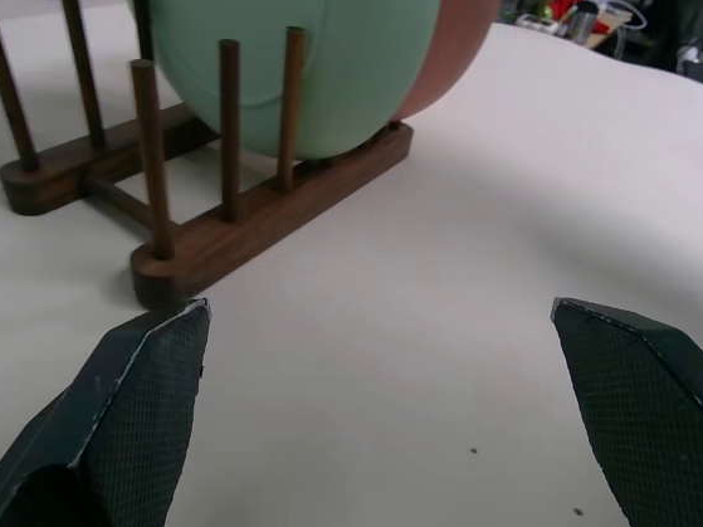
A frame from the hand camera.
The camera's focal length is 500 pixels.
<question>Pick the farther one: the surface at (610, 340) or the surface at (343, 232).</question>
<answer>the surface at (343, 232)</answer>
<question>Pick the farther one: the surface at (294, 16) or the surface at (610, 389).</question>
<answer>the surface at (294, 16)</answer>
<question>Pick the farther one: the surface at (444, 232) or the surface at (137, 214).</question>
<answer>the surface at (444, 232)</answer>
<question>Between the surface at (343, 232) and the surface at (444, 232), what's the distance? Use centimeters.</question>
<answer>5.7 centimetres</answer>
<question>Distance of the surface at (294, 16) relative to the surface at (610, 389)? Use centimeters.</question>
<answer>18.4 centimetres</answer>
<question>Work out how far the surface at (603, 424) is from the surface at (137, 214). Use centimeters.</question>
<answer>20.8 centimetres</answer>
